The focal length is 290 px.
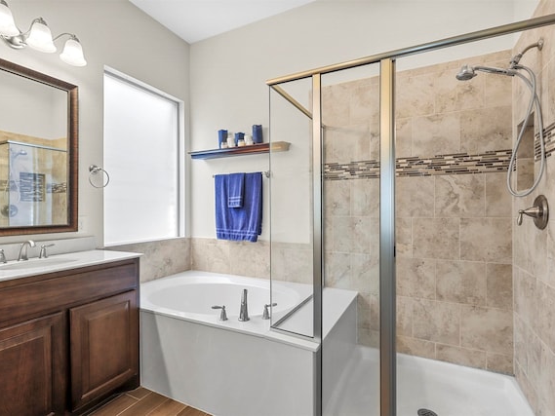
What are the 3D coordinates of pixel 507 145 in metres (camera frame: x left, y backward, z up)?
(-1.35, -1.69, 0.37)

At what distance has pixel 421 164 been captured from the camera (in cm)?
195

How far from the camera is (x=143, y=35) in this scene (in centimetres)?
253

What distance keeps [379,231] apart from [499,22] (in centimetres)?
170

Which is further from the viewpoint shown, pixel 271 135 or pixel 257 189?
pixel 257 189

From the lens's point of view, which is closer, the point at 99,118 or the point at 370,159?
the point at 370,159

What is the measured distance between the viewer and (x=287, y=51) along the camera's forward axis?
2.54m

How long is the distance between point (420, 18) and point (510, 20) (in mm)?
533

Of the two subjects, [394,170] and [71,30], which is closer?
[394,170]

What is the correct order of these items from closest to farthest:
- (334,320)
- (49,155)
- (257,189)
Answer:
1. (334,320)
2. (49,155)
3. (257,189)

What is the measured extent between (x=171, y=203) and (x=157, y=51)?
4.68 feet

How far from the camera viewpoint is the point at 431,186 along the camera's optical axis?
6.31ft

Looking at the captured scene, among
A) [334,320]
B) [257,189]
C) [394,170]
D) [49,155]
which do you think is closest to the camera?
[394,170]

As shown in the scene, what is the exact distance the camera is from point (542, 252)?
1369 mm

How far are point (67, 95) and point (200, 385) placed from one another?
210cm

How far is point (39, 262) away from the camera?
169 cm

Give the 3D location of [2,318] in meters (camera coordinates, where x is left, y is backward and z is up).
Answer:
(1.22, -1.28, -0.49)

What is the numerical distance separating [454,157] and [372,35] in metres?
1.13

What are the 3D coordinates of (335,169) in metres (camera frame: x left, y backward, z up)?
(-0.30, -1.51, 0.20)

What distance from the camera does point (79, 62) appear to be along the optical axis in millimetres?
1860

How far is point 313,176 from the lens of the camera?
1.53m

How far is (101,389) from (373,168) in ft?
6.39

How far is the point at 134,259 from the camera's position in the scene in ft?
6.21
